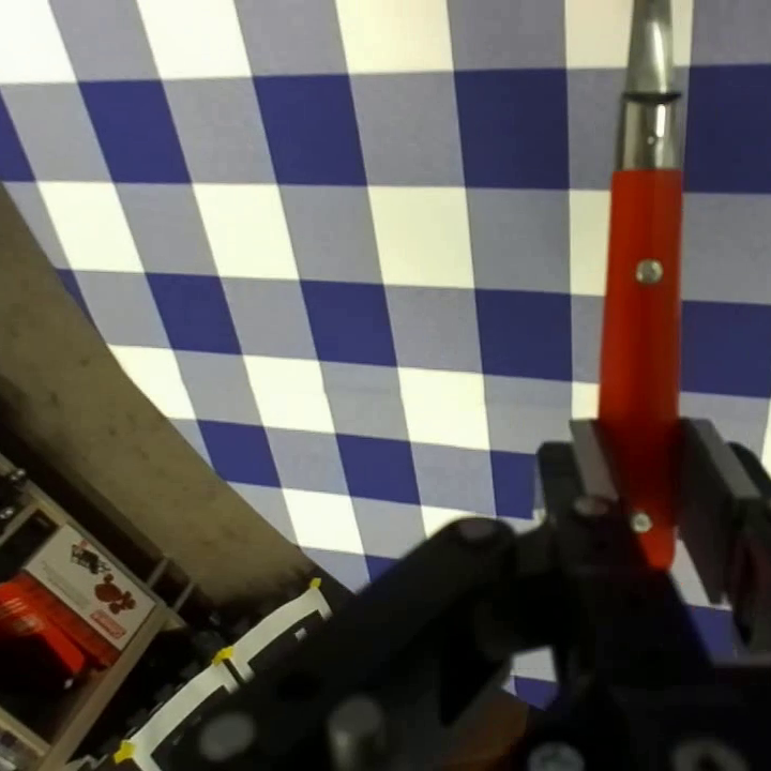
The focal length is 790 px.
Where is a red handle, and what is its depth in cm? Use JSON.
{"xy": [637, 397], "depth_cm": 15.6}
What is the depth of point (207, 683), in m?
1.30
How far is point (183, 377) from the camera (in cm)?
40.3
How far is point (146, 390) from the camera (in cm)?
41.5
